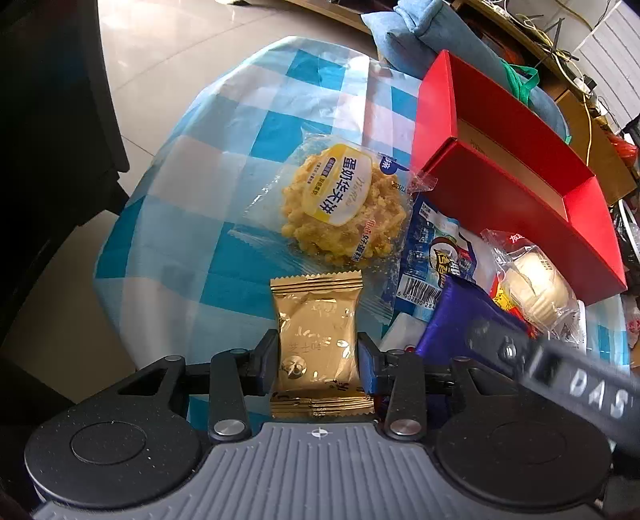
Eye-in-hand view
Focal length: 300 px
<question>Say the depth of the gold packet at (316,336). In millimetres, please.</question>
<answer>142 mm</answer>
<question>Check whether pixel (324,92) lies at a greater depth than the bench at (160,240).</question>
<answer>yes</answer>
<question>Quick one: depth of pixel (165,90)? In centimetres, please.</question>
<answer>52.3 cm</answer>
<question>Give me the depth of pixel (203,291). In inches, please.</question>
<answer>6.4 in</answer>
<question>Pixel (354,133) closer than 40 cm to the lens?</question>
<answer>yes</answer>
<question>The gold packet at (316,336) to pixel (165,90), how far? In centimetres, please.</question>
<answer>67.9 cm</answer>
